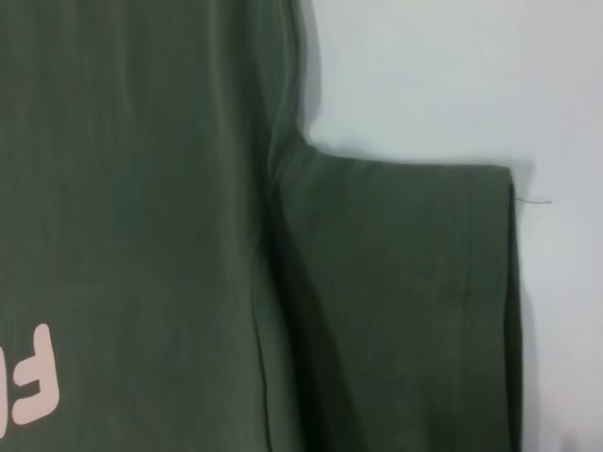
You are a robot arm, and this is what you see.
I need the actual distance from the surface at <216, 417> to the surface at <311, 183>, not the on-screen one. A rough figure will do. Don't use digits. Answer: eleven centimetres
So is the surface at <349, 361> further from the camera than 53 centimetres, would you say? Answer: nope
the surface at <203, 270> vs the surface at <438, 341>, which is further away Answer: the surface at <203, 270>
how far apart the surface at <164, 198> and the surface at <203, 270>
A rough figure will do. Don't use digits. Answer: five centimetres
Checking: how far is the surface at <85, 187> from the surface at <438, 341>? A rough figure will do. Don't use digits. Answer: twenty centimetres
